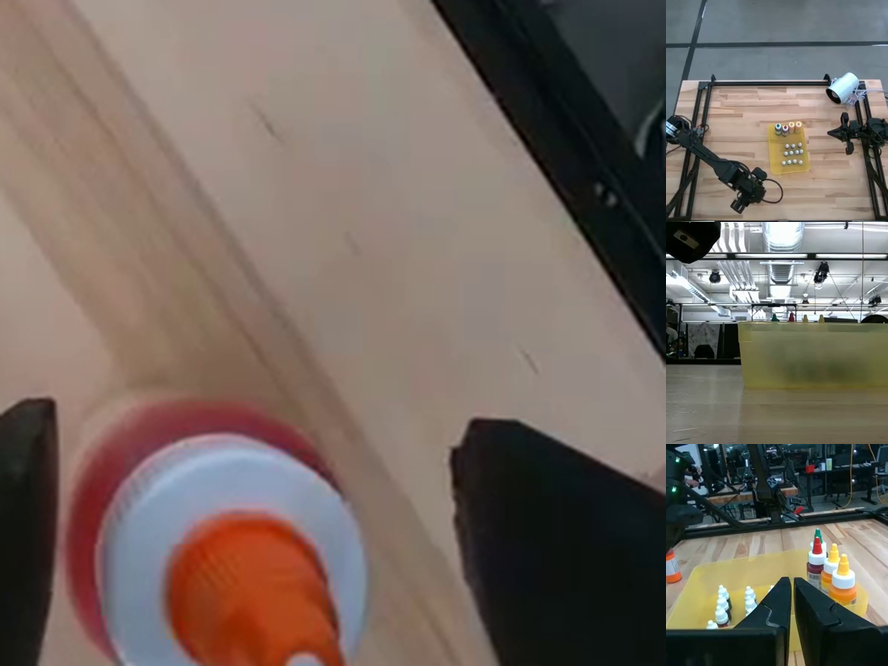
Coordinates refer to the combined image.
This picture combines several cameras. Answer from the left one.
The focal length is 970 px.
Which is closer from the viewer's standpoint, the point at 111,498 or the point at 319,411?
the point at 111,498

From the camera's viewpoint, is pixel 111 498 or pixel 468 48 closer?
pixel 111 498

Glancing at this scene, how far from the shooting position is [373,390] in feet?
0.656

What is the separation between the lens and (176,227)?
18.9 cm

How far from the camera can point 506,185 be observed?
0.210 m

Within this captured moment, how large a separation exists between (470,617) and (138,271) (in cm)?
9.7

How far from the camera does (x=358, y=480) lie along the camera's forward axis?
0.652ft

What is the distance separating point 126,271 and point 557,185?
9.3 cm

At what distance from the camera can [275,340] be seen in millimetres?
194

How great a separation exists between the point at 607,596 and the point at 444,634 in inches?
5.09

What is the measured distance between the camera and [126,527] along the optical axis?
0.094 metres

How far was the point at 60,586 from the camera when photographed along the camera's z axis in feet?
0.590

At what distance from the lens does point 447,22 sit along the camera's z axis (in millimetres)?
207

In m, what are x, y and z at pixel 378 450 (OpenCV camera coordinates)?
(0.008, 0.024, 0.200)

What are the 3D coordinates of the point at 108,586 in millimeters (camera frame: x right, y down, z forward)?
(-22, 25, 94)

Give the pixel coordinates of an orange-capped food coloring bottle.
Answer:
(218, 584)

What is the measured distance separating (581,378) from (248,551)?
0.138 m
